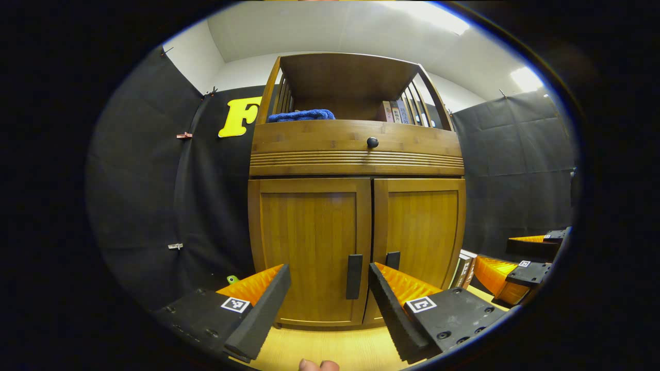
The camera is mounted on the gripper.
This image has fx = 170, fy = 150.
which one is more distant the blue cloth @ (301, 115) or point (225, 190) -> point (225, 190)
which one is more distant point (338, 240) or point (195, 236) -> point (195, 236)
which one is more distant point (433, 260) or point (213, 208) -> point (213, 208)
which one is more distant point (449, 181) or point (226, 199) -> point (226, 199)
